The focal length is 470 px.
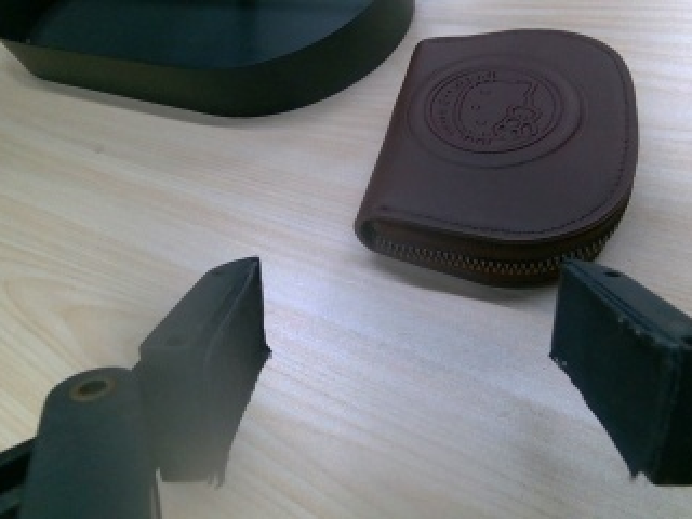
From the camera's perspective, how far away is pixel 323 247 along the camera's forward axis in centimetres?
18.4

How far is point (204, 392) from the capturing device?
0.070m

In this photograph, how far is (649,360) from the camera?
0.068 metres

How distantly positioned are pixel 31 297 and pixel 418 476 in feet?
0.588

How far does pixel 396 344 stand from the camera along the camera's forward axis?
15.6cm

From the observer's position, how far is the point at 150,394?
6.9cm

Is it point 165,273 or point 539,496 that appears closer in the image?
point 539,496

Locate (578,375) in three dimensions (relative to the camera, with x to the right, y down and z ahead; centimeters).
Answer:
(4.6, 2.3, 9.0)

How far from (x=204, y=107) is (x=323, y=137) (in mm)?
71

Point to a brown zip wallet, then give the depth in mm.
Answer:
(502, 152), 153 mm

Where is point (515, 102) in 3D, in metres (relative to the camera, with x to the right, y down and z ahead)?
(0.061, -0.056, 0.164)

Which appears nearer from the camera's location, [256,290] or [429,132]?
[256,290]

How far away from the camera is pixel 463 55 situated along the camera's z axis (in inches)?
7.32

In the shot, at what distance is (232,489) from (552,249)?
121 mm

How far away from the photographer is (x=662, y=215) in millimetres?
158

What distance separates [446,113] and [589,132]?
0.160 ft

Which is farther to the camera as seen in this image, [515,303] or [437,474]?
[515,303]

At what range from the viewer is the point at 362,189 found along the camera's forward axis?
0.642 feet
